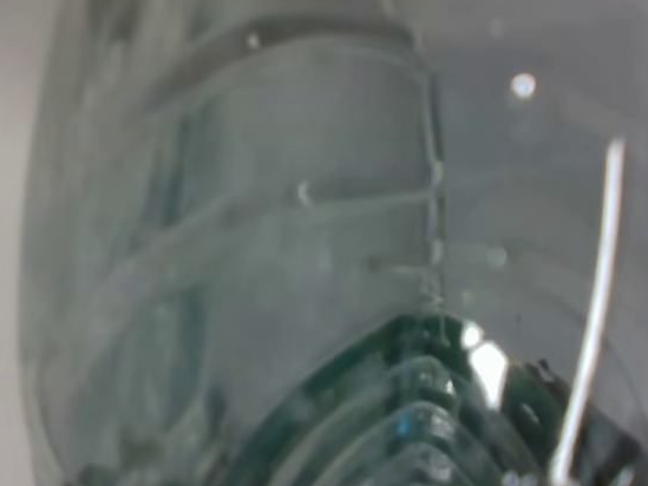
1. If I'm looking through this camera, how far away is pixel x=11, y=15? [millimetres] No need to be exact.
213 millimeters
2. Kindly provide the distance between pixel x=11, y=251 and pixel x=11, y=15. [millimetres] No need to be exact.
72 millimeters
3. Say the depth of pixel x=1, y=238. [millimetres] No need to be exact.
229 millimeters
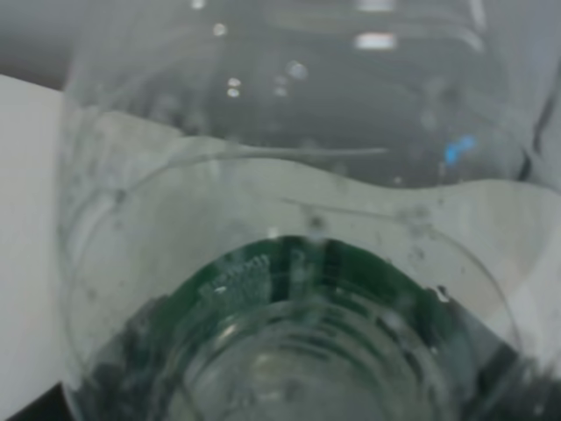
4. If I'm looking through this camera, how far away is pixel x=53, y=403? [millimetres] No need to be exact.
73 millimeters
5. Kindly provide the distance between pixel x=1, y=273 and pixel x=25, y=239. [millimetres] No need to be exact.
18 millimeters
6. Say the depth of pixel x=17, y=52. [millimetres] No need to be exact.
314 millimeters
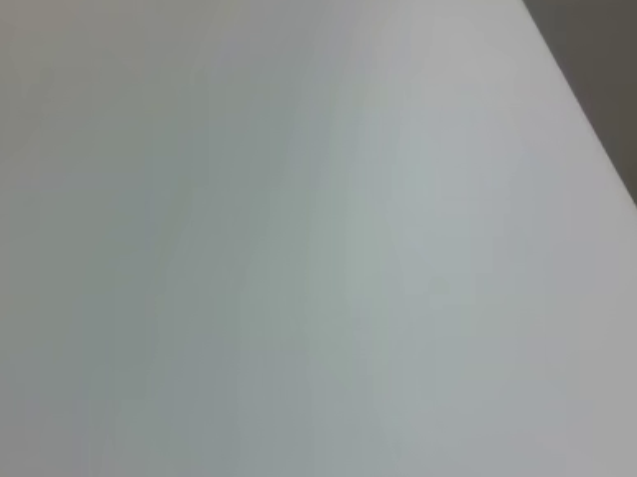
7. If I'm looking through this camera, how far away is pixel x=354, y=357? [millimetres] No need to be exact.
398 millimeters
8. Kindly provide the distance between pixel x=354, y=357 and pixel x=619, y=338. [millimetres] No need to be exact.
109 millimeters
9. Say the depth of pixel x=599, y=117. [millimetres] No need to be exact.
1067 millimeters
